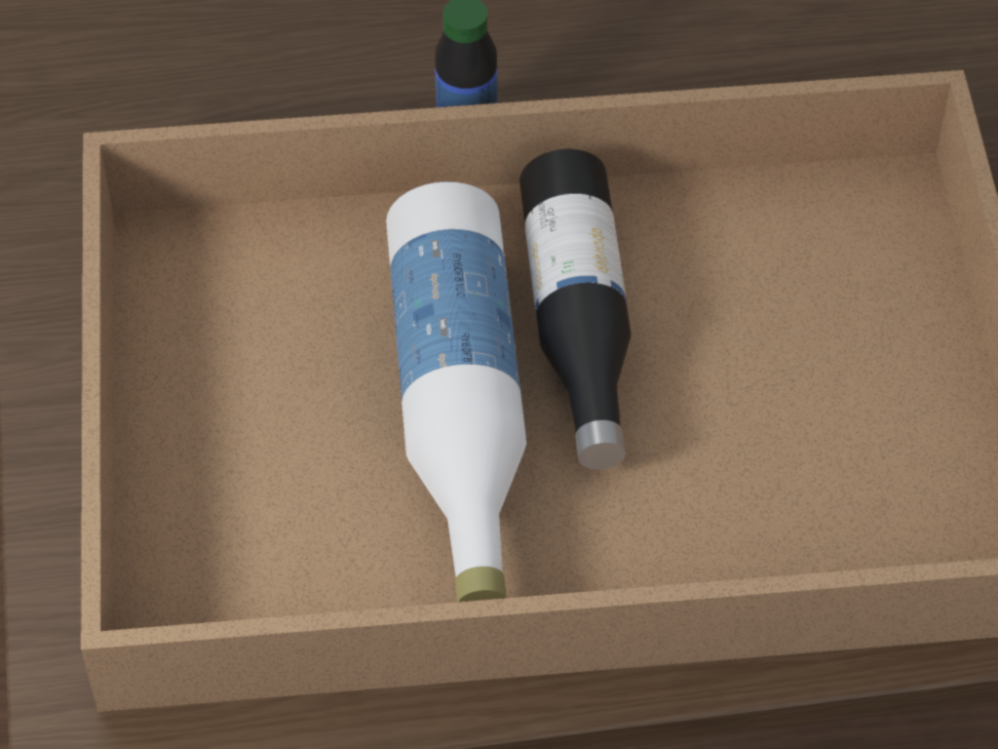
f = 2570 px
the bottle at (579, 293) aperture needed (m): 0.06
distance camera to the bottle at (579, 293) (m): 1.66
